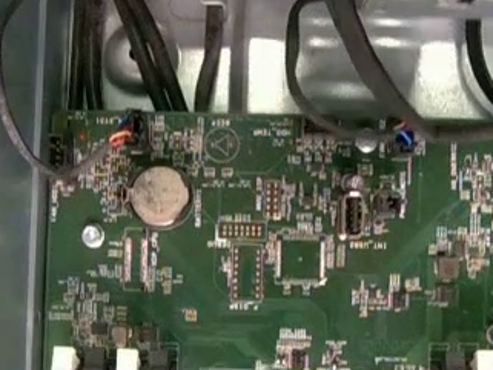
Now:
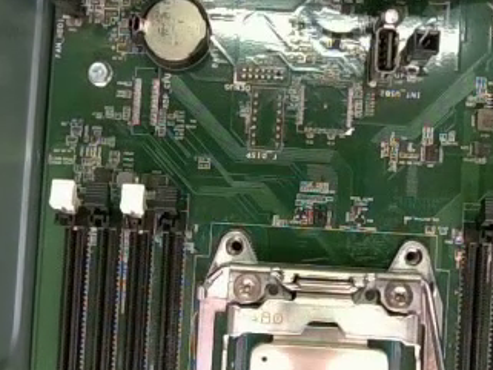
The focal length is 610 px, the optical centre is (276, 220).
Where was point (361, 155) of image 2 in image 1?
[334, 303]
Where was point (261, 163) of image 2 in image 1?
[244, 313]
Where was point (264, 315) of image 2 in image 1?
out of view
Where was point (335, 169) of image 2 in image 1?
[311, 317]
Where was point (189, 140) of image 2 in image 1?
[177, 294]
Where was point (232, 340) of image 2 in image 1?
out of view
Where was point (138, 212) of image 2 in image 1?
out of view
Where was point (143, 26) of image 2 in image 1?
[130, 194]
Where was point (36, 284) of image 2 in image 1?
out of view
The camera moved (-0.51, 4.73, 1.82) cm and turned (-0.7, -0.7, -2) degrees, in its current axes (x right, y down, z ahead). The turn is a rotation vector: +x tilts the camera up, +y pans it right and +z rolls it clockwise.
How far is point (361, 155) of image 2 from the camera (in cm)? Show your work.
Same point in image 1: (334, 303)
Lens distortion: small
With the camera's turn undone = (334, 303) rotated by (0.7, 0.7, 2) degrees = (339, 298)
Shift in y = 298 − 155 = 143 px
Pixels from centre = 298 − 220 = 78 px
Depth = (focal length × move down − pixels from centre × move ahead) ÷ shift = (610 × 4.73 − 78 × 1.82) ÷ 143 = (2885.3 − 141.96) ÷ 143 = 2743.34 ÷ 143 = 19.2 cm
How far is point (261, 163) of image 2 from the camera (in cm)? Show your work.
Same point in image 1: (244, 313)
Lens distortion: small
With the camera's turn undone = (244, 313) rotated by (0.7, 0.7, 2) degrees = (248, 304)
Shift in y = 304 − 163 = 141 px
Pixels from centre = 304 − 220 = 84 px
Depth = (focal length × move down − pixels from centre × move ahead) ÷ shift = (610 × 4.73 − 84 × 1.82) ÷ 141 = (2885.3 − 152.88) ÷ 141 = 2732.42 ÷ 141 = 19.4 cm
